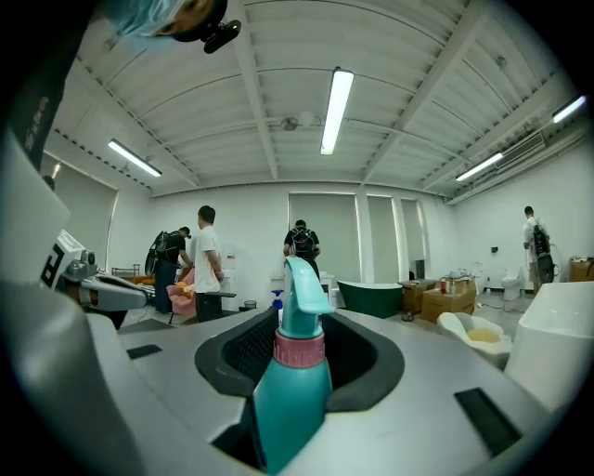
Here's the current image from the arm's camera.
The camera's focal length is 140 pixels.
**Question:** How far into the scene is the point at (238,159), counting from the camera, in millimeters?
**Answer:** 2338mm

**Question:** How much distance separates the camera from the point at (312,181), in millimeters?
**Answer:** 3062mm

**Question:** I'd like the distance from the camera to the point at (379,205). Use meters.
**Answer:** 3.072m

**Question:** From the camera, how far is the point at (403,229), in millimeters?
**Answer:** 2887mm

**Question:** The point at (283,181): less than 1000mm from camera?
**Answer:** nope

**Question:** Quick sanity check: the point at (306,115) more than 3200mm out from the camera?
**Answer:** nope

